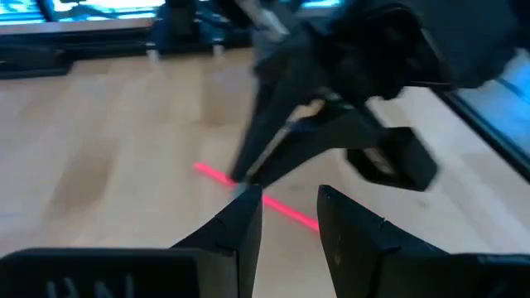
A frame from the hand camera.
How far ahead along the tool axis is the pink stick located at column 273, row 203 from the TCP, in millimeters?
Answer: Approx. 124 mm.
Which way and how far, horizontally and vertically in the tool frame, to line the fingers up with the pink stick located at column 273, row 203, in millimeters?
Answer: Left by 5 mm; down by 76 mm.
